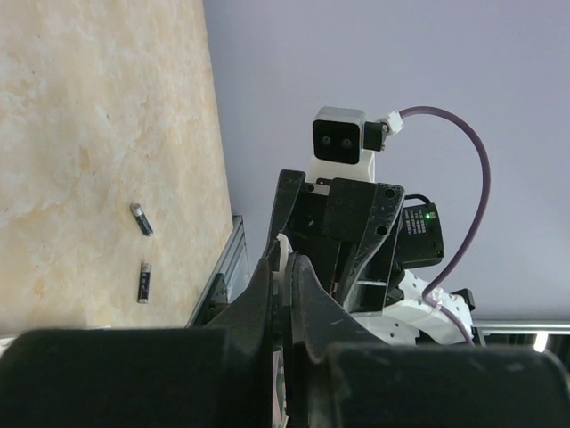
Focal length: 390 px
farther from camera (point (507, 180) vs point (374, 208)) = Point (507, 180).
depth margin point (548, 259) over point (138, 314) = 446 mm.
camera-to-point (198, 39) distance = 625 mm.
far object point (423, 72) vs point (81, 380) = Point (423, 72).
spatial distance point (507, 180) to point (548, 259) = 230 mm.
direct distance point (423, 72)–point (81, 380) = 789 mm.
